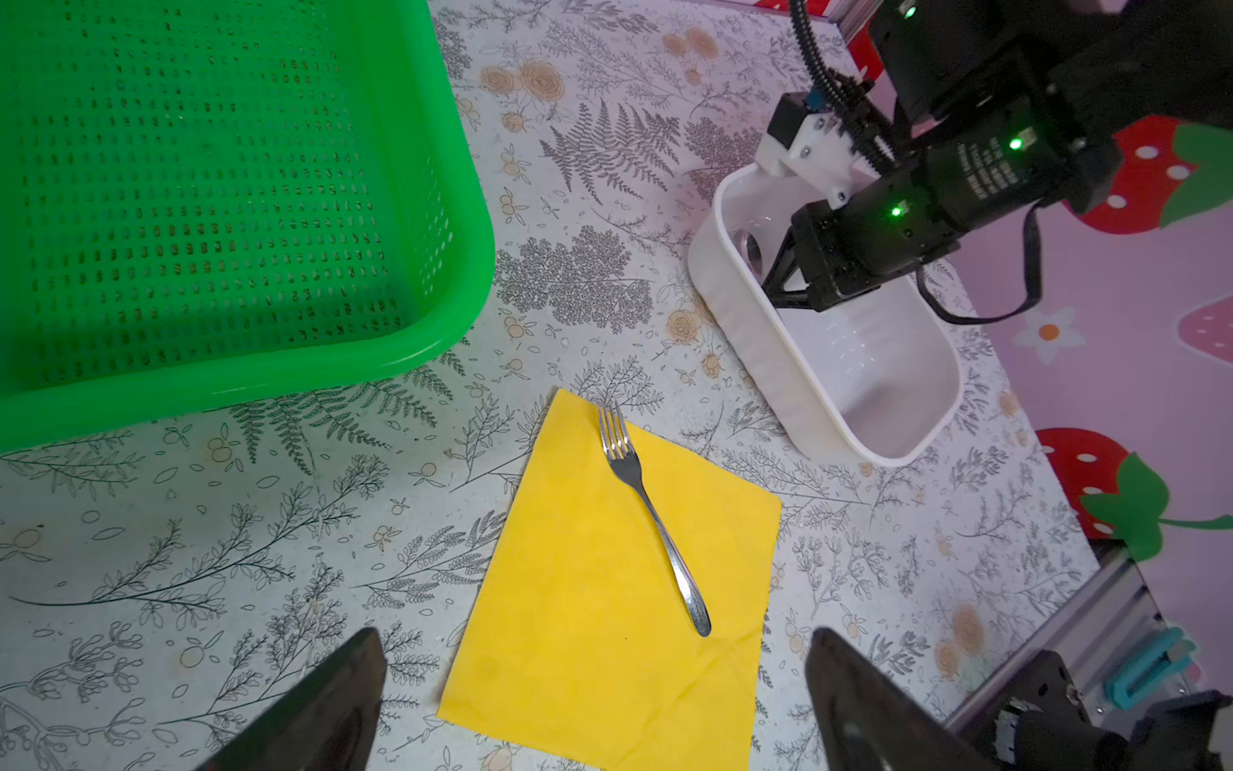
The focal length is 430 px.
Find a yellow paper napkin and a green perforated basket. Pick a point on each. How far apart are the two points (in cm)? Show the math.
Yellow paper napkin: pixel (588, 676), depth ~ 26.9 cm
Green perforated basket: pixel (246, 236), depth ~ 26.3 cm
Difference across the image ~ 32.9 cm
Depth difference = 26.9 - 26.3 = 0.6 cm
Distance = sqrt(difference across the image**2 + depth difference**2) = sqrt(32.9**2 + 0.6**2) = 32.9 cm
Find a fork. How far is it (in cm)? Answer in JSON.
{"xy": [614, 435], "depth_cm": 31.6}
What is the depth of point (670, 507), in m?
0.32
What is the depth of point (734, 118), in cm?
46.1
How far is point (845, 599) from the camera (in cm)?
35.1
